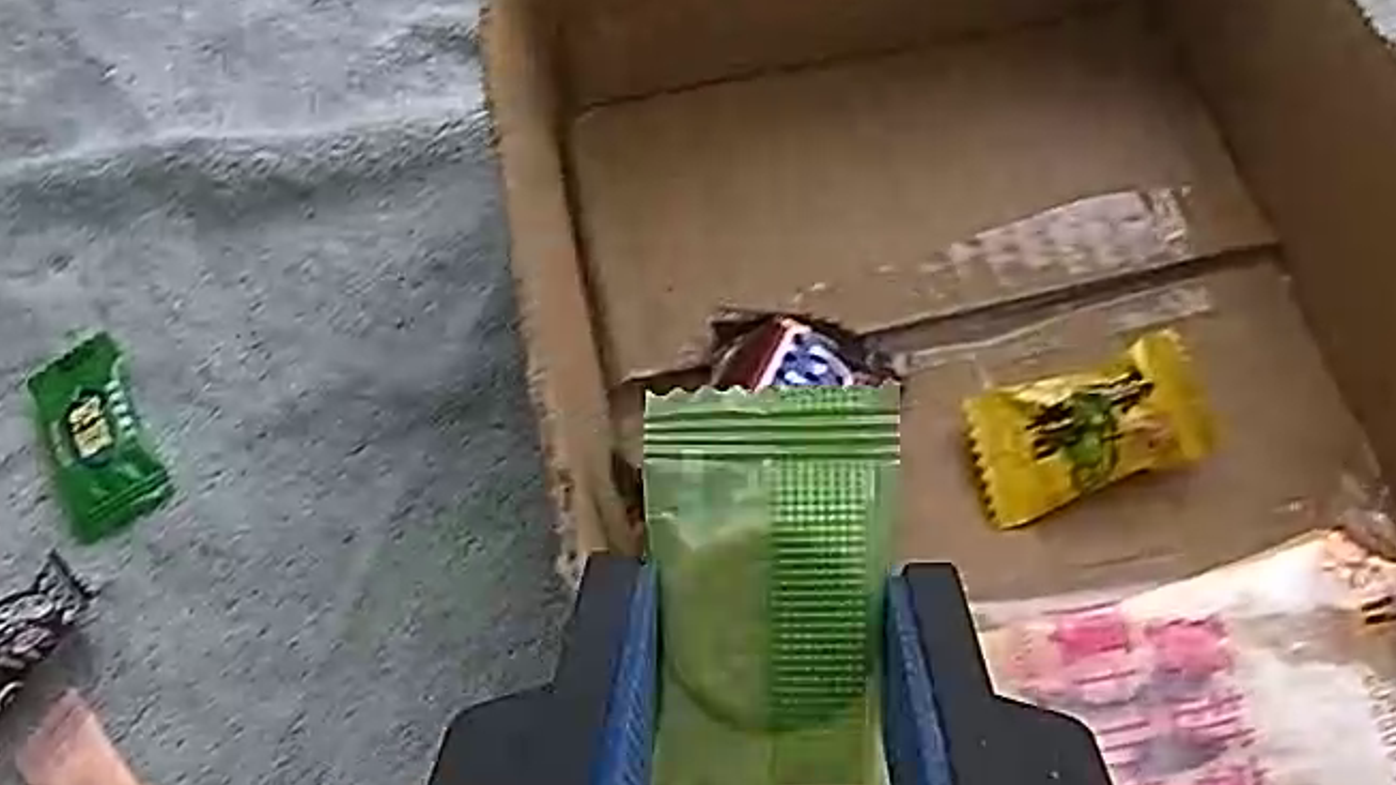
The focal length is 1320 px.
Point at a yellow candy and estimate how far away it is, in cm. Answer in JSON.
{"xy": [1084, 424], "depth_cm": 25.3}
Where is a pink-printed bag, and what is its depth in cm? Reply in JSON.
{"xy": [1241, 734], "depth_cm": 18.5}
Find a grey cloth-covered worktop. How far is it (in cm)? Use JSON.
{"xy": [236, 199], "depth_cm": 30.1}
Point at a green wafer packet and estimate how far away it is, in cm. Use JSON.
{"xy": [770, 627], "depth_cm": 11.7}
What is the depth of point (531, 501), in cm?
26.0
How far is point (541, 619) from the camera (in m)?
0.25
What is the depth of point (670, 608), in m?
0.12
